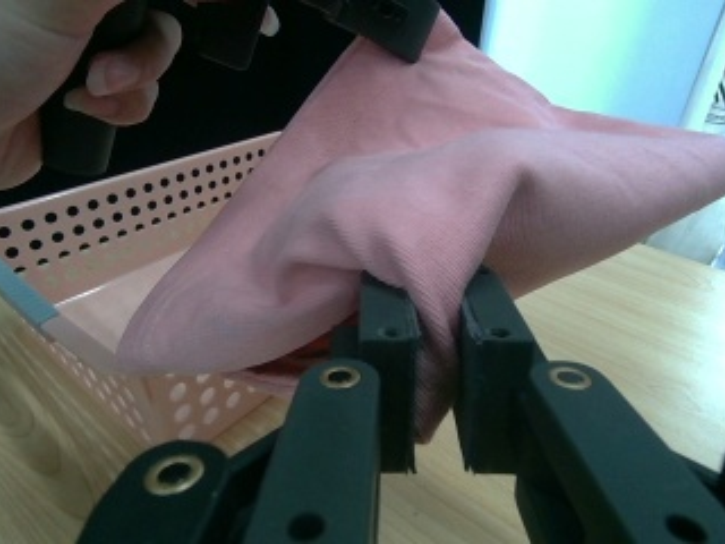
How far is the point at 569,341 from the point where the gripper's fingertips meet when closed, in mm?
295

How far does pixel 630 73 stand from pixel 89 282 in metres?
1.65

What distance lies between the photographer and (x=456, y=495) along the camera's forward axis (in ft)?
0.84

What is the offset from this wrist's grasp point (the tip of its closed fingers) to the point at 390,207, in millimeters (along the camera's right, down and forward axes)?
(-8, -19, -19)

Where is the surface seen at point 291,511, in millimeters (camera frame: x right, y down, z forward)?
(-7, 24, 49)

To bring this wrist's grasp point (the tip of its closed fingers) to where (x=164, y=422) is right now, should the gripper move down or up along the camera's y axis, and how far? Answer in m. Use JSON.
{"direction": "down", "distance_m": 0.068}

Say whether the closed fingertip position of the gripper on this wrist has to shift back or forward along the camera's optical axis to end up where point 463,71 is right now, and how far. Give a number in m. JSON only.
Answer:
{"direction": "forward", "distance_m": 0.080}

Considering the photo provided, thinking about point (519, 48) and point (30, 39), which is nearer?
point (30, 39)

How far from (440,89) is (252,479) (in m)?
0.16

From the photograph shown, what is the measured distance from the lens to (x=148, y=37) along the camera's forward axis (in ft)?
0.55

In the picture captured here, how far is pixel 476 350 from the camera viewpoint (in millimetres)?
75

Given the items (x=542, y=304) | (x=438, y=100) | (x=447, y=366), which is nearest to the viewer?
(x=447, y=366)

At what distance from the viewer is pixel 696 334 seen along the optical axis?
1.237 feet

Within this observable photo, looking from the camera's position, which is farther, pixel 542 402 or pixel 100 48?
pixel 100 48

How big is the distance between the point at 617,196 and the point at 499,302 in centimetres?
4.5

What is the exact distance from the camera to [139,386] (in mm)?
229

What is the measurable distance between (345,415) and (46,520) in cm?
25.6

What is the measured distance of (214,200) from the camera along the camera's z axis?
18.37 inches

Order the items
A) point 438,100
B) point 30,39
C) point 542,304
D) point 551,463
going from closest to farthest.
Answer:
1. point 551,463
2. point 30,39
3. point 438,100
4. point 542,304

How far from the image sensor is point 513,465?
78 mm

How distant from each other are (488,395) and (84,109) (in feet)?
0.54

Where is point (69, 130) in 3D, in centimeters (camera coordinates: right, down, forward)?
(-10.3, -5.0, 17.6)

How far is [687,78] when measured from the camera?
1414 millimetres

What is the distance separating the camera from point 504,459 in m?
0.08

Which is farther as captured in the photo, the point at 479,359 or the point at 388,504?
the point at 388,504

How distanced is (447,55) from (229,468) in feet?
0.60

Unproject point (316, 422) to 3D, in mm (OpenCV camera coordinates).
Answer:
(-6, 19, 62)
